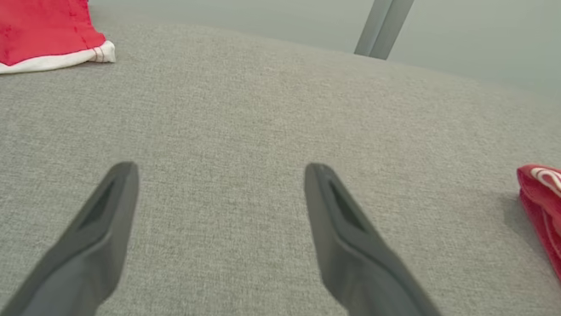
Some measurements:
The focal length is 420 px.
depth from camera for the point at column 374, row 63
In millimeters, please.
Estimated at 462 millimeters.

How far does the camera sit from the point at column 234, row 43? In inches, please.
16.1 inches.

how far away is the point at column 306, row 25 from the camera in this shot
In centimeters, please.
It's about 78.2 centimeters away.

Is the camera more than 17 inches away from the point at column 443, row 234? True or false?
false

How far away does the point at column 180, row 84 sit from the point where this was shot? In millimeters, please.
About 313 millimeters.

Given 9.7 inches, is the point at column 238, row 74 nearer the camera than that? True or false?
false

